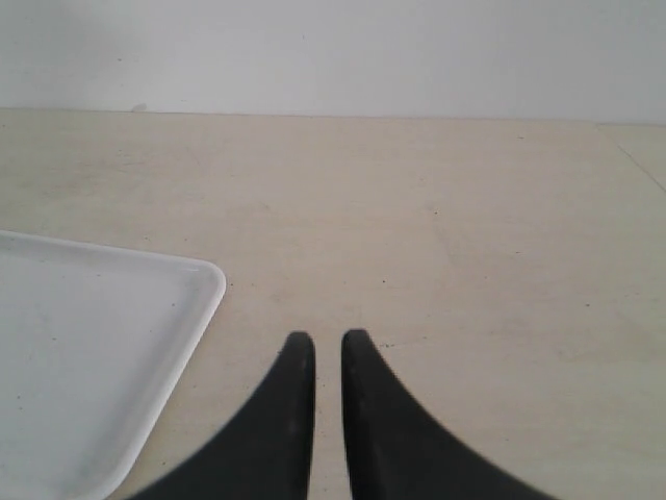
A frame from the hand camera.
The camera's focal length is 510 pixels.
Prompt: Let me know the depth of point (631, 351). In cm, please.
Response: 34.7 cm

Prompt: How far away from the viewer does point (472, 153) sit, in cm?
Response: 59.4 cm

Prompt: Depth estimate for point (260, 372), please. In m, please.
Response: 0.325 m

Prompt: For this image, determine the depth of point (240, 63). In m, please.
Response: 0.646 m

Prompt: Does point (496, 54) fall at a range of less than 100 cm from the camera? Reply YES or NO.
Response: YES

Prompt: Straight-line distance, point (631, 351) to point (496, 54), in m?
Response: 0.407 m

